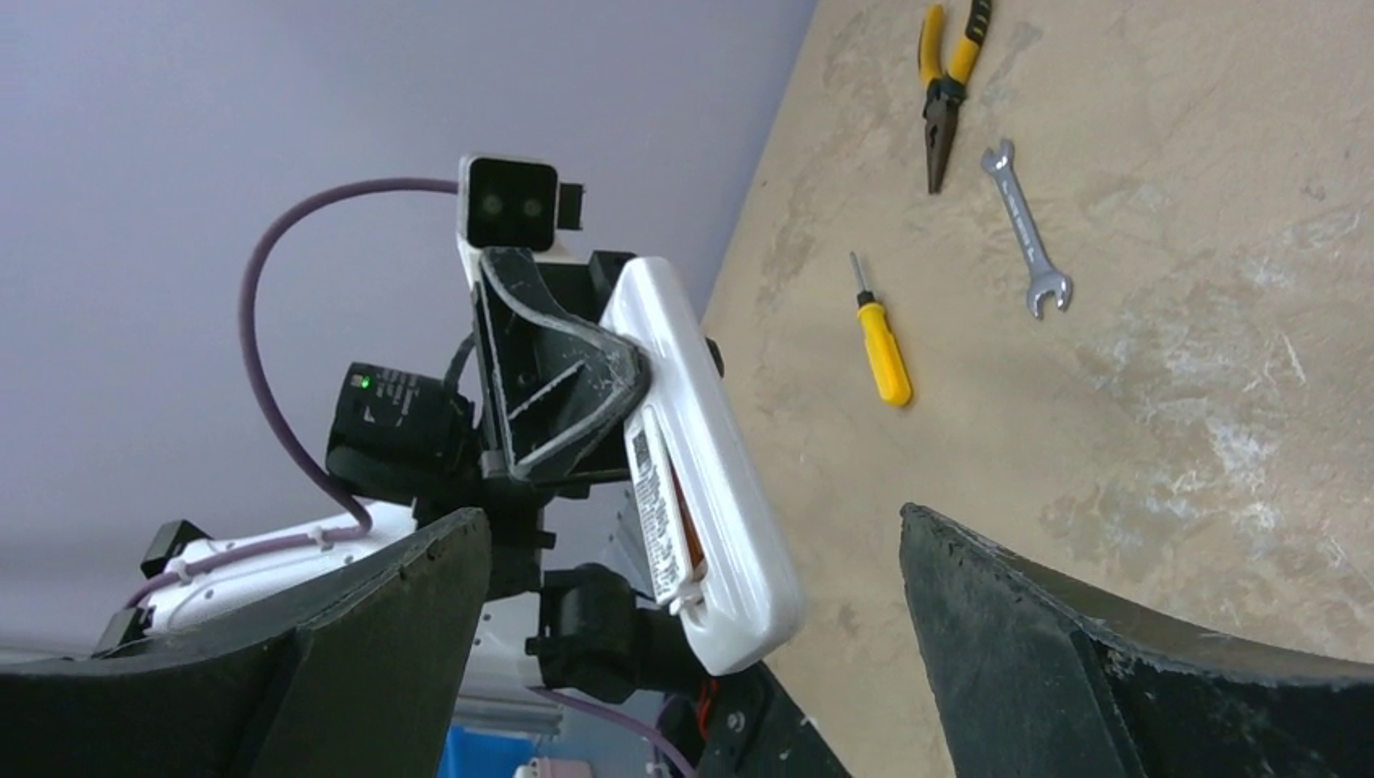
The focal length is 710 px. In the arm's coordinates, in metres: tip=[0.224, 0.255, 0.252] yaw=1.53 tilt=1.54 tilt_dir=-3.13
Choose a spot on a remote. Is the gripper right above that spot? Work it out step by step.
Remote: at (720, 472)
Going straight down, the gripper lands at: (1308, 684)
Gap right in the image ~ -0.024 m
Gap up in the image ~ 0.034 m
Image right, in the arm's axes = (cos(yaw), sin(yaw)) = (cos(1.53), sin(1.53)) = (0.041, 0.999)
Image up, in the arm's axes = (-sin(yaw), cos(yaw)) = (-0.999, 0.041)
Move = gap right * image right + gap up * image up = -0.024 * (0.041, 0.999) + 0.034 * (-0.999, 0.041) = (-0.035, -0.023) m
Goal = tip + move = (0.224, 0.255) + (-0.035, -0.023) = (0.189, 0.232) m
Length of the move = sqrt((-0.035)**2 + (-0.023)**2) = 0.042 m
Lined up (within 0.02 m)? 0.042 >= 0.02, so no
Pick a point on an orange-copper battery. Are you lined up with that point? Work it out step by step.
Orange-copper battery: at (682, 516)
Going straight down, the gripper lands at: (1308, 684)
Gap right in the image ~ -0.041 m
Gap up in the image ~ 0.027 m
Image right, in the arm's axes = (cos(yaw), sin(yaw)) = (cos(1.53), sin(1.53)) = (0.041, 0.999)
Image up, in the arm's axes = (-sin(yaw), cos(yaw)) = (-0.999, 0.041)
Move = gap right * image right + gap up * image up = -0.041 * (0.041, 0.999) + 0.027 * (-0.999, 0.041) = (-0.029, -0.040) m
Goal = tip + move = (0.224, 0.255) + (-0.029, -0.040) = (0.195, 0.215) m
Length of the move = sqrt((-0.029)**2 + (-0.040)**2) = 0.049 m
Lined up (within 0.02 m)? 0.049 >= 0.02, so no
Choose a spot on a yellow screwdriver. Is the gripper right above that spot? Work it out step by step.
Yellow screwdriver: at (882, 347)
Going straight down, the gripper lands at: (1308, 684)
Gap right in the image ~ -0.123 m
Gap up in the image ~ 0.247 m
Image right, in the arm's axes = (cos(yaw), sin(yaw)) = (cos(1.53), sin(1.53)) = (0.041, 0.999)
Image up, in the arm's axes = (-sin(yaw), cos(yaw)) = (-0.999, 0.041)
Move = gap right * image right + gap up * image up = -0.123 * (0.041, 0.999) + 0.247 * (-0.999, 0.041) = (-0.252, -0.113) m
Goal = tip + move = (0.224, 0.255) + (-0.252, -0.113) = (-0.028, 0.142) m
Length of the move = sqrt((-0.252)**2 + (-0.113)**2) = 0.276 m
Lined up (within 0.02 m)? 0.276 >= 0.02, so no
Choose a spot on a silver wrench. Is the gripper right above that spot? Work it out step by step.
Silver wrench: at (1026, 227)
Going straight down, the gripper lands at: (1308, 684)
Gap right in the image ~ -0.011 m
Gap up in the image ~ 0.252 m
Image right, in the arm's axes = (cos(yaw), sin(yaw)) = (cos(1.53), sin(1.53)) = (0.041, 0.999)
Image up, in the arm's axes = (-sin(yaw), cos(yaw)) = (-0.999, 0.041)
Move = gap right * image right + gap up * image up = -0.011 * (0.041, 0.999) + 0.252 * (-0.999, 0.041) = (-0.252, -0.001) m
Goal = tip + move = (0.224, 0.255) + (-0.252, -0.001) = (-0.028, 0.254) m
Length of the move = sqrt((-0.252)**2 + (-0.001)**2) = 0.252 m
Lined up (within 0.02 m)? 0.252 >= 0.02, so no
